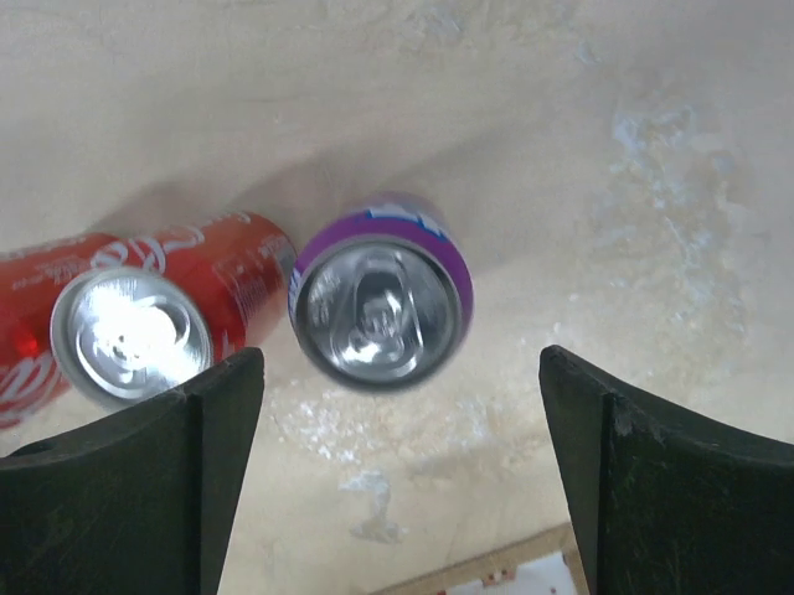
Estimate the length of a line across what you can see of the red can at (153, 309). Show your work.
Real size ≈ 11.2 cm
Endpoints: (54, 355), (291, 247)
Apparent size = √((291 − 54)² + (355 − 247)²) = 260 px
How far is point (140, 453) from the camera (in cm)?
8.0
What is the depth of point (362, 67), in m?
0.239
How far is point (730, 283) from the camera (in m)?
0.267
